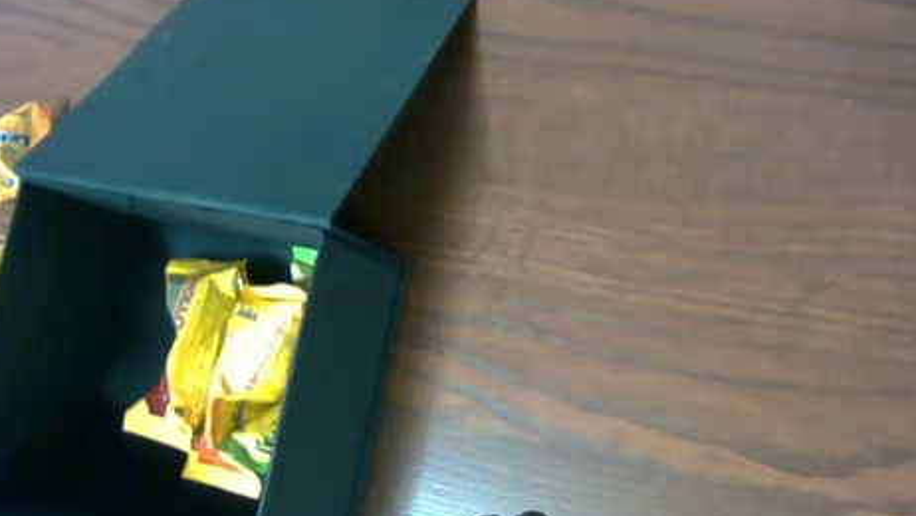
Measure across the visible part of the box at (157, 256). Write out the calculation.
Actual size ≈ 21.1 cm
Edges: (12, 223), (397, 311)
Size in the image = √((397 − 12)² + (311 − 223)²) = 395 px
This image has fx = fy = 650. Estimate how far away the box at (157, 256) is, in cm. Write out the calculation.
Depth = focal length × actual size / size in the image = 650 × 21.1 / 395 = 34.7 cm
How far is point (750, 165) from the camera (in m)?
0.314
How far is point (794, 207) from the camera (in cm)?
30.6
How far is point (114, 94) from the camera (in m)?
0.366
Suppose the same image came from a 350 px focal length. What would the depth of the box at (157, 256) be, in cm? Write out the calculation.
Depth = focal length × actual size / size in the image = 350 × 21.1 / 395 = 18.7 cm
